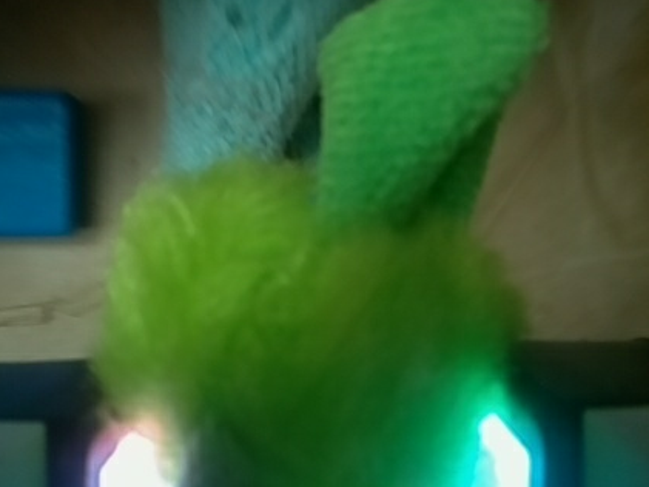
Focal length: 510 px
The photo places the surface at (121, 218) at a depth of 11.8 cm.
In camera coordinates, the surface at (566, 134) has a depth of 11.6 cm.
The distance between the camera and the surface at (560, 329) comes out to 12.4 cm.
Of the surface at (28, 100) and the surface at (158, 148), the camera is farther from the surface at (158, 148).
The surface at (136, 20) is at a depth of 11.5 cm.
The distance between the lens and the surface at (535, 137) is 11.6 cm.
From the surface at (158, 148) to the surface at (28, 100) it is 3.0 cm.
